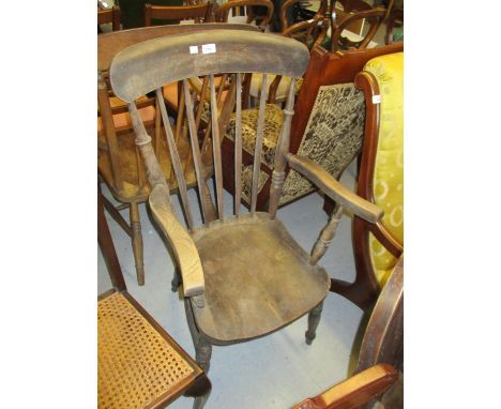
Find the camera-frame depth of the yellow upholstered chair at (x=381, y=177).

about 61.3 in

